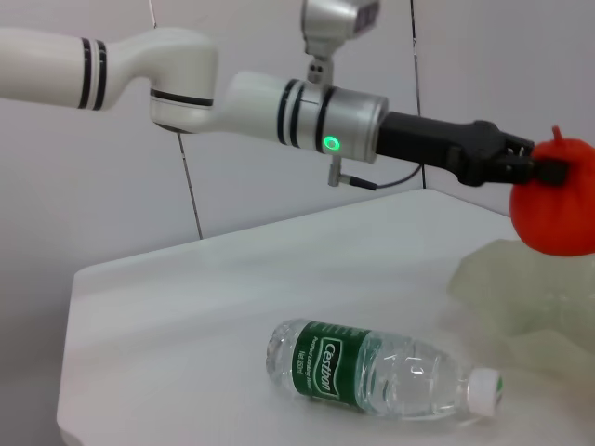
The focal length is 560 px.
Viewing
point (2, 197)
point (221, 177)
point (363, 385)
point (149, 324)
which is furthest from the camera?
point (221, 177)

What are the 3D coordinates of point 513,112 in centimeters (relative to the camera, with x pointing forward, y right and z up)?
(73.8, 27.3, 14.5)

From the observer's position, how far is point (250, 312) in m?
0.627

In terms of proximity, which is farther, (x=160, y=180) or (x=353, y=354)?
(x=160, y=180)

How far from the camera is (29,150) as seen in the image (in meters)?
0.790

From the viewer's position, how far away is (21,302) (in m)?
0.849

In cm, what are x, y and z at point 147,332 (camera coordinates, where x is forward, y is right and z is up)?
(61.6, -17.0, -11.7)

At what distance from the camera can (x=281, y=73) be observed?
869 millimetres

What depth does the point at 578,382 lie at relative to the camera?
0.439 metres

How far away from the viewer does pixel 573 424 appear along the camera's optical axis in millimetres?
398

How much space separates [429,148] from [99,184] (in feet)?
1.813

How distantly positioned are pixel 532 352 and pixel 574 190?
127mm

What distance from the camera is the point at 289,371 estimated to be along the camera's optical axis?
0.442 meters

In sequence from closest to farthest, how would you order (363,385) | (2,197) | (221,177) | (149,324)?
1. (363,385)
2. (149,324)
3. (2,197)
4. (221,177)

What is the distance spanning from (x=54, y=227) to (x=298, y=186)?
37.8 centimetres

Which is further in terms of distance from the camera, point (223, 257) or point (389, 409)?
point (223, 257)

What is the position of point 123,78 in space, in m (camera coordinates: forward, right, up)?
(0.456, -0.145, 0.117)

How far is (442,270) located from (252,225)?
0.367 metres

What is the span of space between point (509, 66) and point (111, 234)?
61.0 centimetres

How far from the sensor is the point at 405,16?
901mm

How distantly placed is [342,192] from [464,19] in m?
0.328

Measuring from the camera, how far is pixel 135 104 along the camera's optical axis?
815 millimetres

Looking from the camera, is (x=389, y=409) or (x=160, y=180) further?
(x=160, y=180)
